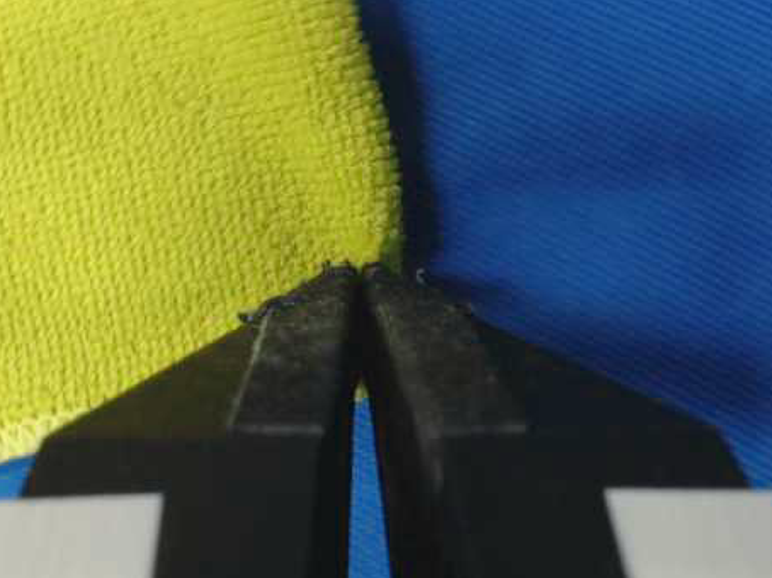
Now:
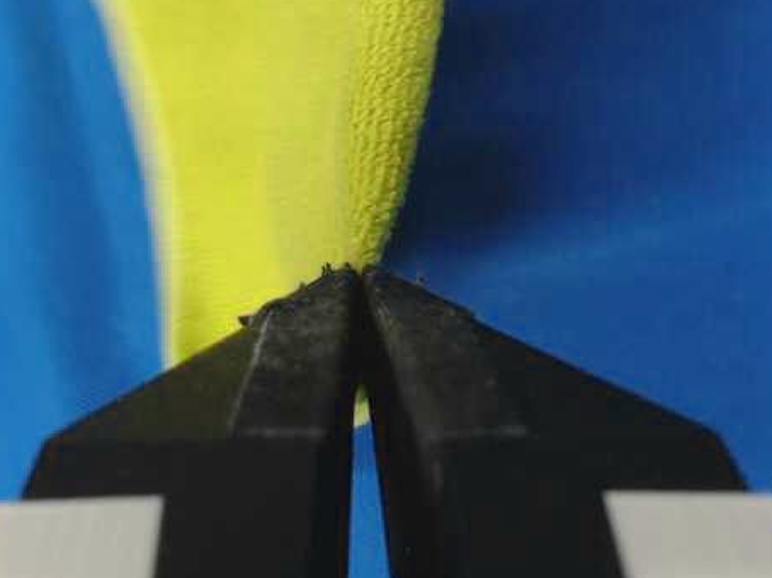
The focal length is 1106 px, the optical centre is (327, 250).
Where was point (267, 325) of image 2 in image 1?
on the gripper
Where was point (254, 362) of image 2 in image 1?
on the gripper
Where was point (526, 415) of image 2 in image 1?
on the gripper
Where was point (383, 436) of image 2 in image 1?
on the gripper
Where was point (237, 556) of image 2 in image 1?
on the gripper
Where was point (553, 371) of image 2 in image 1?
on the gripper
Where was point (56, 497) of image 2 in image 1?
on the gripper
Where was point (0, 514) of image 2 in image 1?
on the gripper
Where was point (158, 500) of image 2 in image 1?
on the gripper
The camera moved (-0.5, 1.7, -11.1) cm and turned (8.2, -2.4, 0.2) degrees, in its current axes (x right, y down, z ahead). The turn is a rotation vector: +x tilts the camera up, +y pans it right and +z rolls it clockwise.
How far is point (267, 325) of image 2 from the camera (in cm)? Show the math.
Same point in image 1: it moves with the camera, so can't triangulate
Depth by eye ≈ 12.2 cm
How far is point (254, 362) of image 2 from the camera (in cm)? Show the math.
Same point in image 1: it moves with the camera, so can't triangulate
Depth by eye ≈ 10.8 cm
